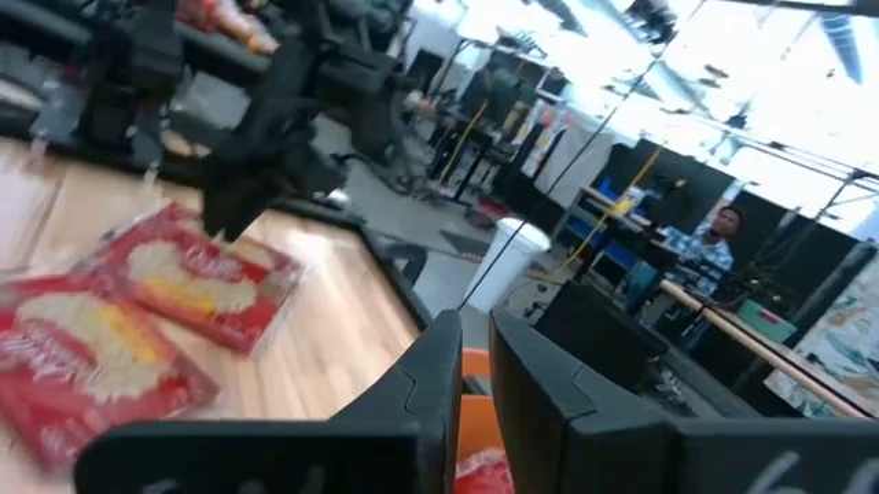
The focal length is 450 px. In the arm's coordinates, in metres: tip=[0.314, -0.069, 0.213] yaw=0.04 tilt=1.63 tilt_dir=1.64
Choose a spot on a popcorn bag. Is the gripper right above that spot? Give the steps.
Popcorn bag: pixel (217, 287)
Spot straight below the gripper: below the picture
Error right in the picture ≈ -0.147 m
Error up in the picture ≈ 0.308 m
Picture right, in the arm's axes = (cos(yaw), sin(yaw)) = (cos(0.04), sin(0.04)) = (0.999, 0.040)
Picture up, in the arm's axes = (-sin(yaw), cos(yaw)) = (-0.040, 0.999)
Move = error right · picture right + error up · picture up = -0.147 · (0.999, 0.040) + 0.308 · (-0.040, 0.999) = (-0.159, 0.302) m
Target = tip + move = (0.314, -0.069) + (-0.159, 0.302) = (0.155, 0.233) m
Distance to move = √((-0.159)² + 0.302²) = 0.341 m
Lined up (within 0.02 m)? 0.341 ≥ 0.02, so no
